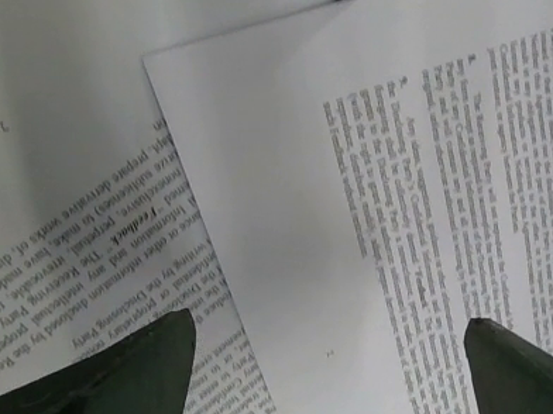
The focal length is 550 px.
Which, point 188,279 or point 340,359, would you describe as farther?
point 340,359

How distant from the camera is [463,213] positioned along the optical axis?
187 millimetres

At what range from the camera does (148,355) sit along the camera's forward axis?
0.115 metres

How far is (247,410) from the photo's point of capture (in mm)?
180

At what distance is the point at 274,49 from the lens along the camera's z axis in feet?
0.524

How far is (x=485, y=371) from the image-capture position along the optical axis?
128 mm

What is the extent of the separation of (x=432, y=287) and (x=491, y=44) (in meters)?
0.084

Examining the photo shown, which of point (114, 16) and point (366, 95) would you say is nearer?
point (114, 16)

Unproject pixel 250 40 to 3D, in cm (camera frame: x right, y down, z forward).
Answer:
(-0.7, -4.5, 15.7)

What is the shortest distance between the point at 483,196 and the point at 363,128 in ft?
0.174

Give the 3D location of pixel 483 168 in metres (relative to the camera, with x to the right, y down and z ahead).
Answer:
(0.072, -0.014, 0.186)

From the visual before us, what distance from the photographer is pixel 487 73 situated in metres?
0.179

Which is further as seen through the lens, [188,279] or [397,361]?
[397,361]

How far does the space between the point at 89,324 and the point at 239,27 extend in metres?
0.093

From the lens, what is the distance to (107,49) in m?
0.149

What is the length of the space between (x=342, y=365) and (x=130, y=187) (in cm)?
9.1

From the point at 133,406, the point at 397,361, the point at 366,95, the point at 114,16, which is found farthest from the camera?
the point at 397,361

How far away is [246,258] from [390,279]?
0.051 m

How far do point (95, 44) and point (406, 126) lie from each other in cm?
9.2

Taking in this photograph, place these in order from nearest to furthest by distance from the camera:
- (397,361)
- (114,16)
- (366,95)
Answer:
1. (114,16)
2. (366,95)
3. (397,361)

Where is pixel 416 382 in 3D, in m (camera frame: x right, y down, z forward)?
(0.053, 0.066, 0.197)

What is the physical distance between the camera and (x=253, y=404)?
0.180 metres

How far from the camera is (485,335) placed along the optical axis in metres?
0.130
